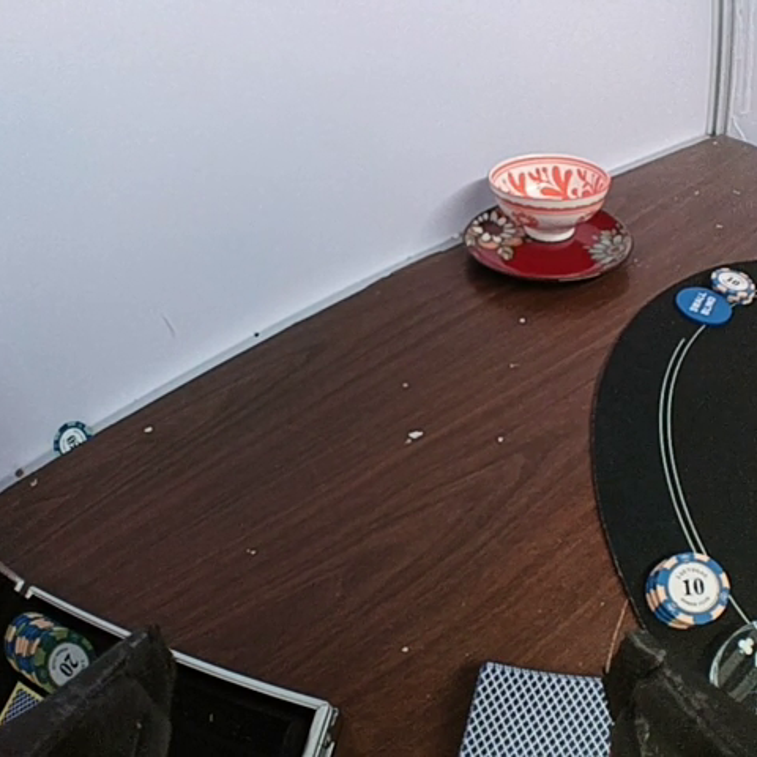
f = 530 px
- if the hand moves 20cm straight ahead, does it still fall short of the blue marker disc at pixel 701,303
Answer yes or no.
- yes
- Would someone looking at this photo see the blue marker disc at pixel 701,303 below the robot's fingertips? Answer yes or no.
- No.
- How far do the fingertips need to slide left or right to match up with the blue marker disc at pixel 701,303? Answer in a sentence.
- Compared with the fingertips, the blue marker disc at pixel 701,303 sits off to the side by 25.5cm right.
